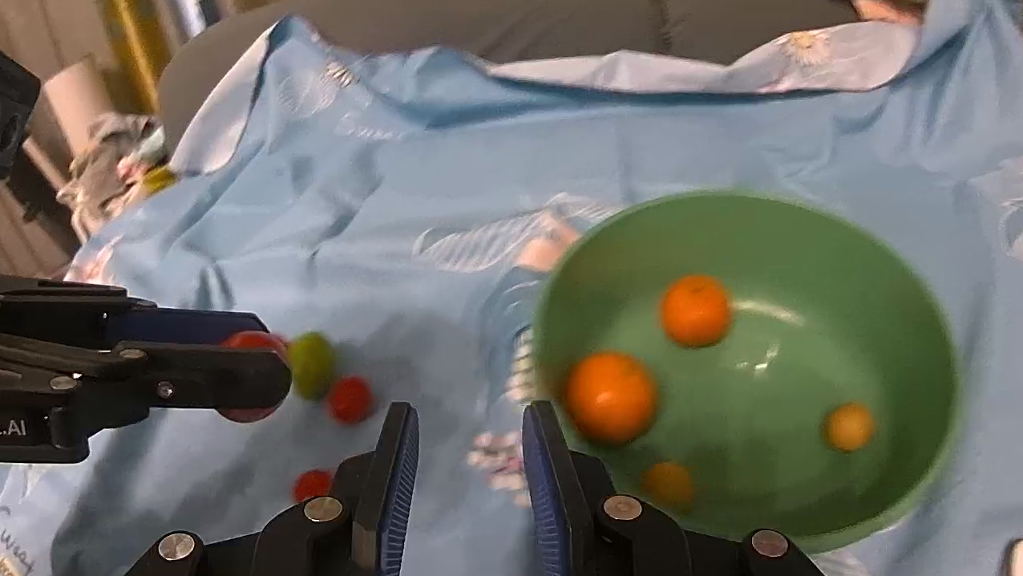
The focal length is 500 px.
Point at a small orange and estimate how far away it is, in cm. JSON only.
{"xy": [612, 395], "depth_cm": 22.1}
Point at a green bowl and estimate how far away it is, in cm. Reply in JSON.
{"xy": [834, 322], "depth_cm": 22.9}
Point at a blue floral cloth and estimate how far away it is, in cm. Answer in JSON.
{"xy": [398, 207], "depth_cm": 44.1}
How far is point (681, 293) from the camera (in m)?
0.26
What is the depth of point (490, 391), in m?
0.28
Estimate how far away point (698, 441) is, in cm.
22.6
